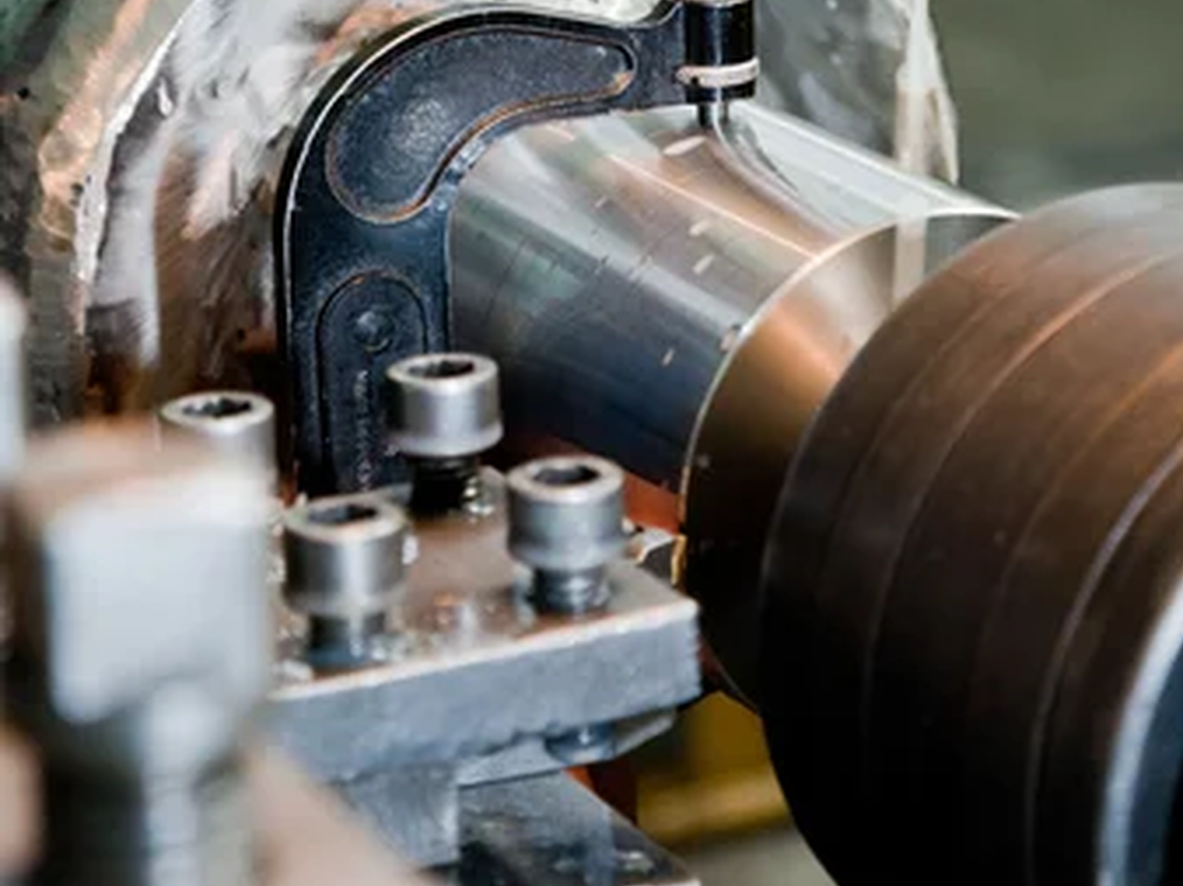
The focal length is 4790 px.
<question>Hey, how wide's the hex socket screw at pixel (344, 572), in inches?</question>
<answer>0.7 inches</answer>
<question>Where along the depth axis is the hex socket screw at pixel (344, 572), counting from the camera, in inches?</question>
<answer>29.7 inches</answer>
